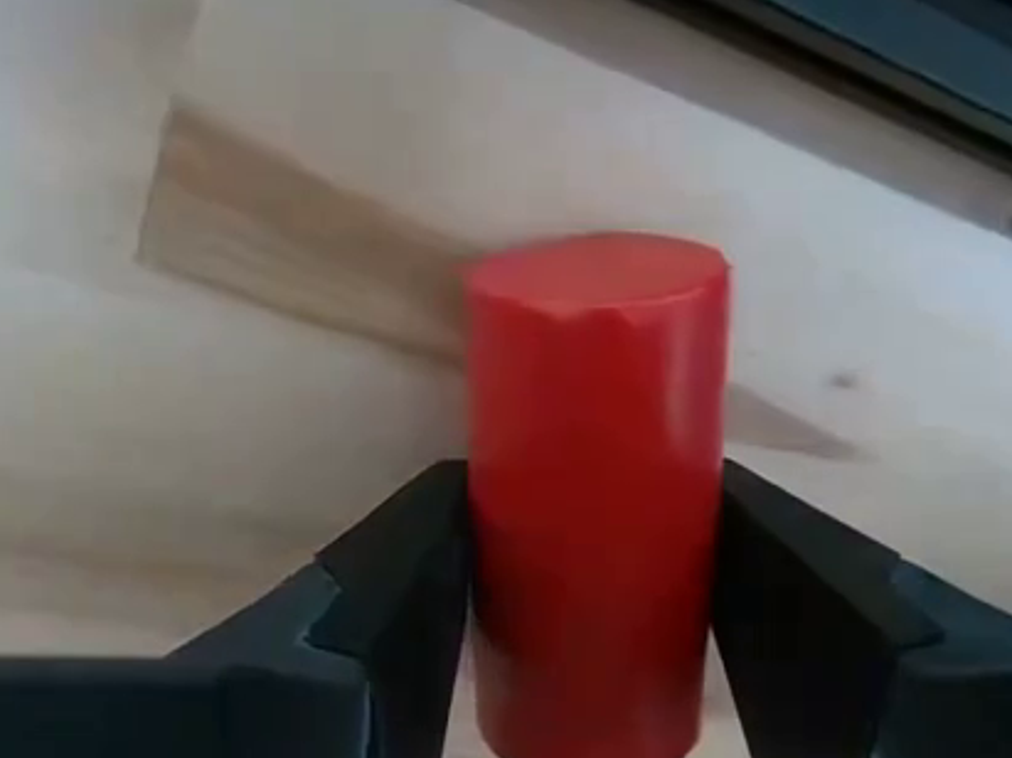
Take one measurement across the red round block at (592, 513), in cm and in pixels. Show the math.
Physical size: about 2.8 cm
Edges: (471, 513), (720, 513)
Size in pixels = 720 - 471 = 249 px
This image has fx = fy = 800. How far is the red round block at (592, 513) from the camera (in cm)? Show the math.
Depth = focal length * physical size / size in pixels = 800 * 2.8 / 249 = 9.0 cm
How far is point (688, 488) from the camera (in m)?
0.085
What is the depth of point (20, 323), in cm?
8.8
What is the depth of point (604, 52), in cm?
9.2
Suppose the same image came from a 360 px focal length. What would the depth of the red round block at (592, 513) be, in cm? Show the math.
Depth = focal length * physical size / size in pixels = 360 * 2.8 / 249 = 4.0 cm
